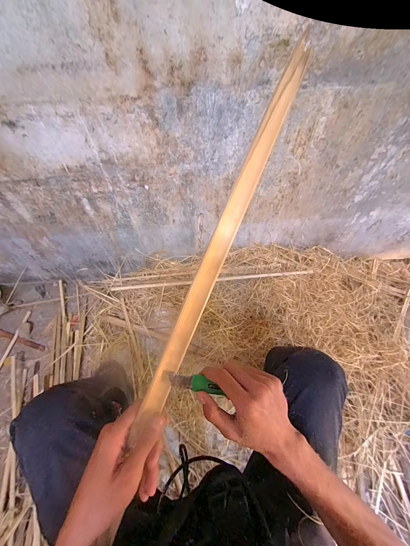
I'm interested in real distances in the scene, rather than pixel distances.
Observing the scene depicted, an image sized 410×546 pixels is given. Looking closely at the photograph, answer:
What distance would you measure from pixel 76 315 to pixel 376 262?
1.496m

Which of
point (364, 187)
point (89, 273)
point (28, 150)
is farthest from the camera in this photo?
point (89, 273)

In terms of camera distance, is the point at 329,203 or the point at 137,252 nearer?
the point at 329,203

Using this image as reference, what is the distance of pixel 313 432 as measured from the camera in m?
0.411

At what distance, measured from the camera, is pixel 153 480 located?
0.953 ft

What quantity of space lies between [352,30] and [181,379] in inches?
32.30

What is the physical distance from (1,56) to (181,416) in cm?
111.8

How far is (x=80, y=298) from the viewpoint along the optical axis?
3.692ft

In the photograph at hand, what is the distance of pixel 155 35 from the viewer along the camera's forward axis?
0.514 m

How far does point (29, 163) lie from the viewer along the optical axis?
71.2 cm

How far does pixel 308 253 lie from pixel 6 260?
1.383 m

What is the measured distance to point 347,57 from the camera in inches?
22.22

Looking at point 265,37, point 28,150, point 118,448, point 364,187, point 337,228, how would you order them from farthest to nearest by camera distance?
point 337,228 → point 364,187 → point 28,150 → point 265,37 → point 118,448

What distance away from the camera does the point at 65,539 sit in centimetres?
24.3

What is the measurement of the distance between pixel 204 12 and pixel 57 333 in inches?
46.38

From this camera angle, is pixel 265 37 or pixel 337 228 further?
pixel 337 228

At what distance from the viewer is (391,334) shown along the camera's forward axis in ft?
2.986

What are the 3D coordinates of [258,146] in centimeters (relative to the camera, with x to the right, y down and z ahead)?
(7.2, -17.0, 31.1)

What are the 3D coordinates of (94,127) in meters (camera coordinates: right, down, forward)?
(-0.311, -0.409, 0.648)

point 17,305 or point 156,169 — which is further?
point 17,305

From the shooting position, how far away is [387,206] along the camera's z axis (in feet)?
3.123

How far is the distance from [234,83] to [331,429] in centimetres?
79.8

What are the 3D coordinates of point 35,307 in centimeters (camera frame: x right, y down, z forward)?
(-82.2, 16.7, 112.0)
